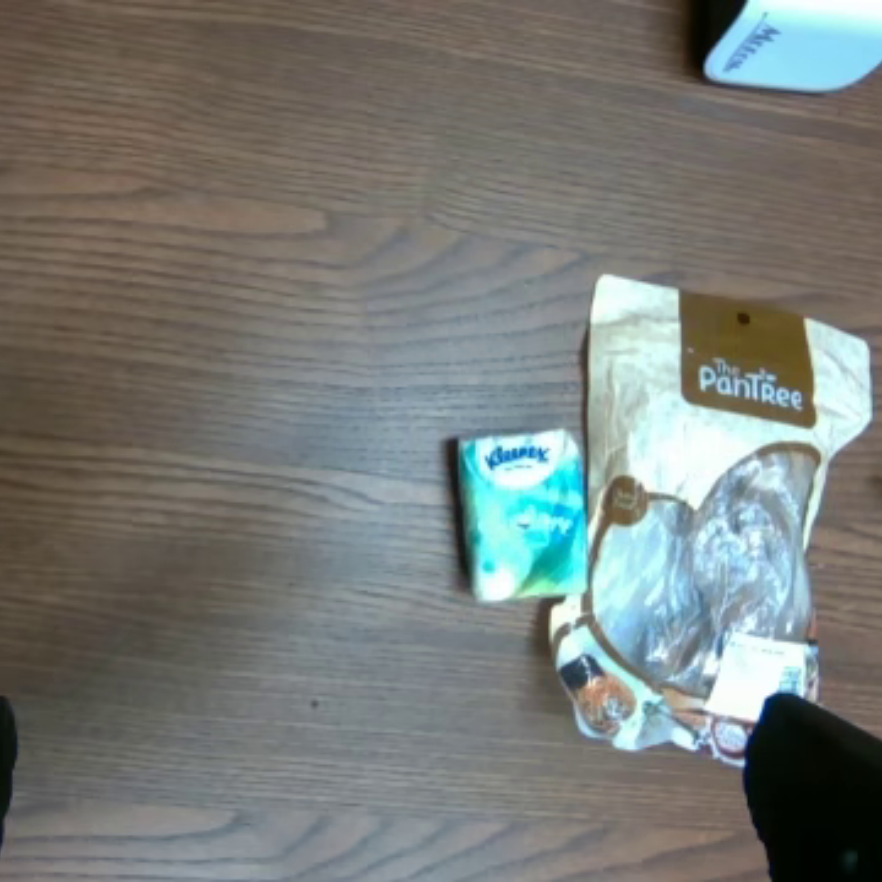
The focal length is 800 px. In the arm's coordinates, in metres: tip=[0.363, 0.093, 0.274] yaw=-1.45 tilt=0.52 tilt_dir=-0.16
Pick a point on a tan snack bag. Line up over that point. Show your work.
Tan snack bag: at (728, 380)
Where the gripper would land: (277, 540)
Error right in the picture ≈ 0.214 m
Error up in the picture ≈ 0.078 m
Picture right, in the arm's axes = (cos(yaw), sin(yaw)) = (cos(-1.45), sin(-1.45)) = (0.121, -0.993)
Picture up, in the arm's axes = (-sin(yaw), cos(yaw)) = (0.993, 0.121)
Move = error right × picture right + error up × picture up = 0.214 × (0.121, -0.993) + 0.078 × (0.993, 0.121) = (0.103, -0.203) m
Target = tip + move = (0.363, 0.093) + (0.103, -0.203) = (0.466, -0.110) m
Length of the move = √(0.103² + (-0.203)²) = 0.228 m
Lined up before the move (within 0.02 m)? 0.228 ≥ 0.02, so no
